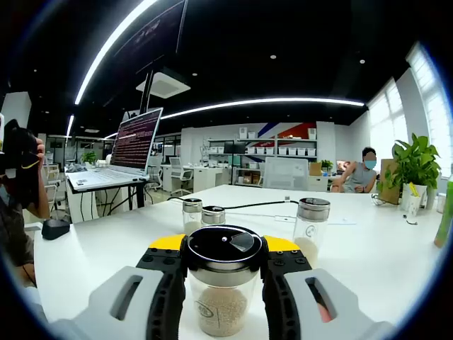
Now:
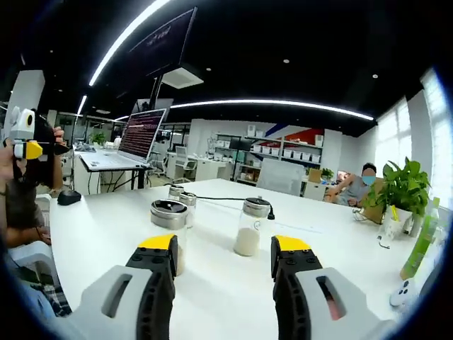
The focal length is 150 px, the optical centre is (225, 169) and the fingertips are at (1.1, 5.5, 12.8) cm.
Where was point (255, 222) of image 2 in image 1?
[308, 227]
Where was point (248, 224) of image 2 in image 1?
[301, 231]
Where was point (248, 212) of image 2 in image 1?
[306, 217]
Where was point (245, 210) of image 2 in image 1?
[301, 214]
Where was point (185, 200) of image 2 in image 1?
[210, 217]
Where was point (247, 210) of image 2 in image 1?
[305, 215]
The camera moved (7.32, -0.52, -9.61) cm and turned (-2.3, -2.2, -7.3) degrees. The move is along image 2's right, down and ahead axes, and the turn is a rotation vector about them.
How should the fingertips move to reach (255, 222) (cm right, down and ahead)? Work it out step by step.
In image 1: (308, 227)
Lens distortion: too large to triangulate
Estimated depth ~ 27.7 cm
Right of the camera ~ 6.0 cm
Down from the camera ~ 10.3 cm
From the fingertips = (right, down, depth) - fingertips = (6.0, 10.3, 27.7) - (1.1, 5.5, 12.8) = (4.9, 4.8, 14.9) cm
Would closing now pinch that exact spot? no
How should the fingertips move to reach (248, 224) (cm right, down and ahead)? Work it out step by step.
In image 1: (301, 231)
Lens distortion: too large to triangulate
Estimated depth ~ 28.2 cm
Right of the camera ~ 4.5 cm
Down from the camera ~ 10.9 cm
From the fingertips = (right, down, depth) - fingertips = (4.5, 10.9, 28.2) - (1.1, 5.5, 12.8) = (3.4, 5.4, 15.4) cm
Would closing now pinch that exact spot? no
